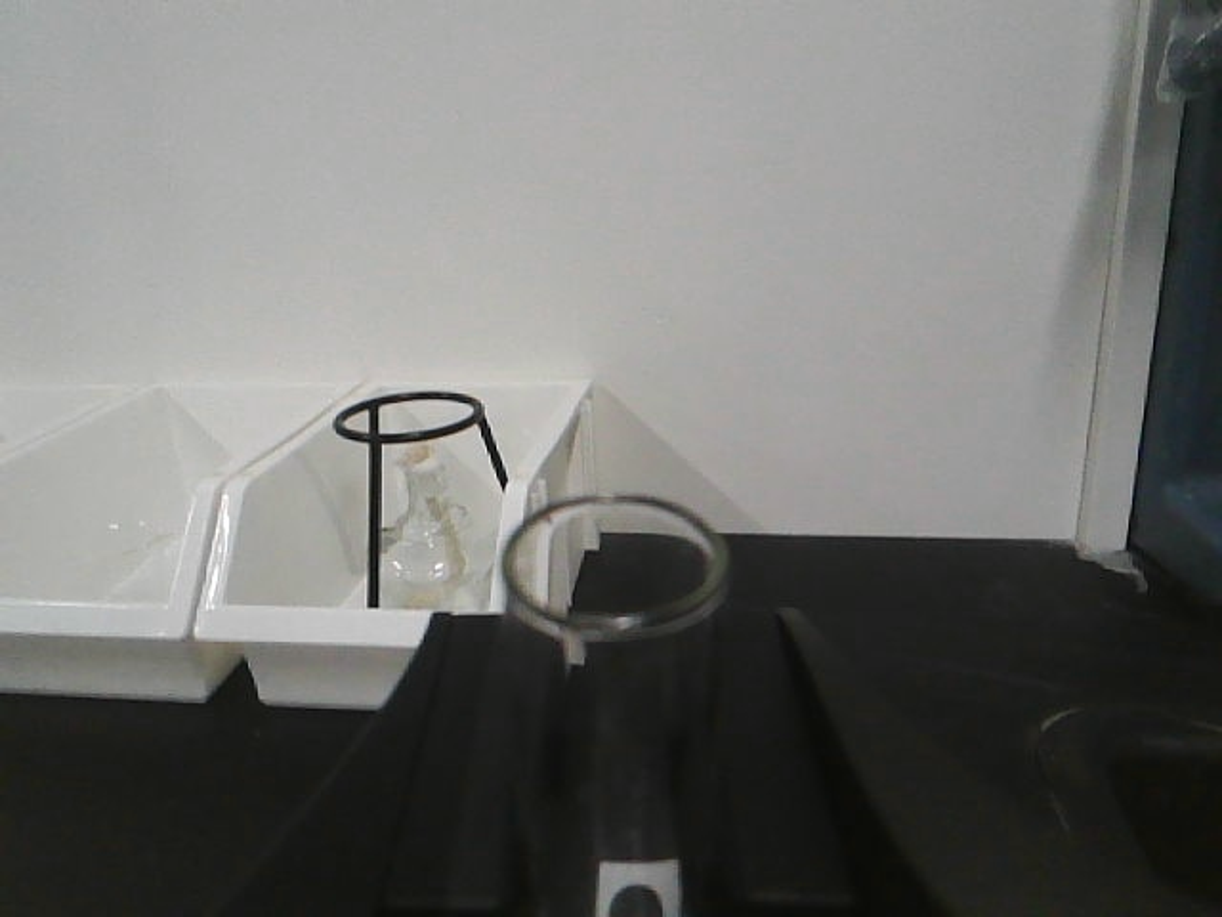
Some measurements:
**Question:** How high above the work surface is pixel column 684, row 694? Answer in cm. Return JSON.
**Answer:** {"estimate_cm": 22.7}

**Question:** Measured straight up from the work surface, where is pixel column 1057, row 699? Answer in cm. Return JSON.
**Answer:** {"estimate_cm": 0.0}

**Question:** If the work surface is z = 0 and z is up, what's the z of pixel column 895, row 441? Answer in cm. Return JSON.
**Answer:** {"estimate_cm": 6.4}

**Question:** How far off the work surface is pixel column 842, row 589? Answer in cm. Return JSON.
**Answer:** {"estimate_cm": 0.0}

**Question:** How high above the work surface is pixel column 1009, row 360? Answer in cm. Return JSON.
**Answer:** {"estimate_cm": 11.7}

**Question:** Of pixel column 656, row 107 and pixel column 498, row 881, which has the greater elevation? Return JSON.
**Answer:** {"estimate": "pixel column 656, row 107"}

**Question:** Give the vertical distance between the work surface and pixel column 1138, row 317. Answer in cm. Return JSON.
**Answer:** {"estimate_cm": 14.5}

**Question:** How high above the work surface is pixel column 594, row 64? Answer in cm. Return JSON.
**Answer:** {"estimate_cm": 30.1}

